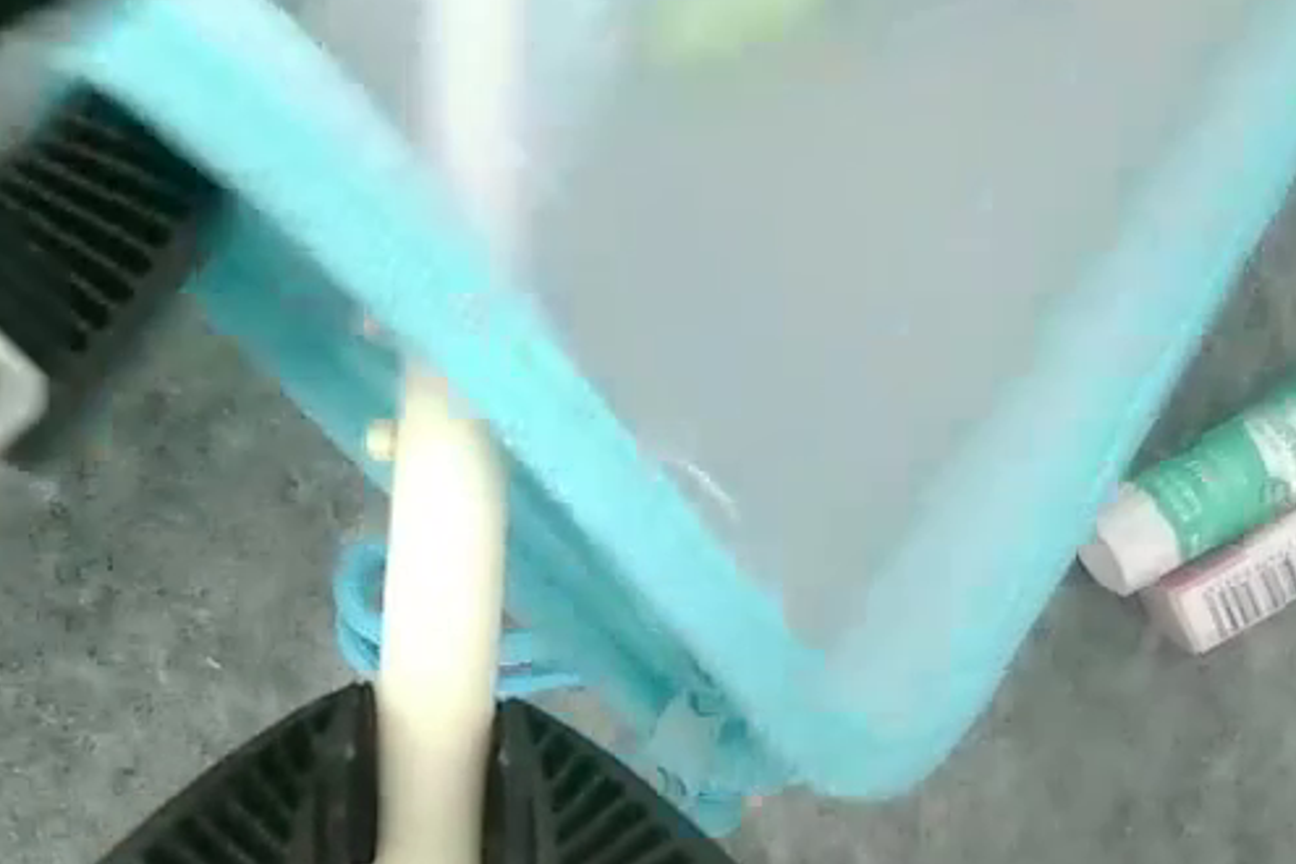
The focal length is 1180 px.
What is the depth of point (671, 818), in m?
0.111
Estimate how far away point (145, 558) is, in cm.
24.7
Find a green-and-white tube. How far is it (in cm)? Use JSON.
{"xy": [1224, 480], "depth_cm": 24.5}
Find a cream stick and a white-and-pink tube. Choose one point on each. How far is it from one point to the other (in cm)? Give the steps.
Cream stick: at (433, 598), depth: about 12.4 cm
White-and-pink tube: at (1258, 569), depth: about 25.4 cm
Gap in the image plane: about 16.8 cm
Depth gap = 25.4 - 12.4 = 13.0 cm
Total distance = sqrt(gap in the image plane^2 + depth gap^2) = sqrt(16.8^2 + 13.0^2) = 21.2 cm
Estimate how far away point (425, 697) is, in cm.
12.5
